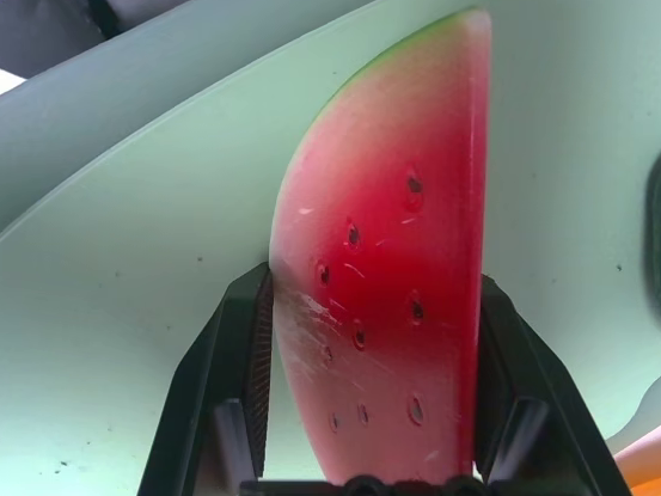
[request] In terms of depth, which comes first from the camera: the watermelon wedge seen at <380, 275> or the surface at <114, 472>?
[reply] watermelon wedge seen at <380, 275>
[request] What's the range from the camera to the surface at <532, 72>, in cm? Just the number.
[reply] 13.6
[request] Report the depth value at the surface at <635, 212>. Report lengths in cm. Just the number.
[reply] 16.1
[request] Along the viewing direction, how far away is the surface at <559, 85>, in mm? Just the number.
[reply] 139
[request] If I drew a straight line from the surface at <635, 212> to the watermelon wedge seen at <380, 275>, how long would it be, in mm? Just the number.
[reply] 115
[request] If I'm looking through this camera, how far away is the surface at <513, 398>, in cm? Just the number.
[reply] 7.9
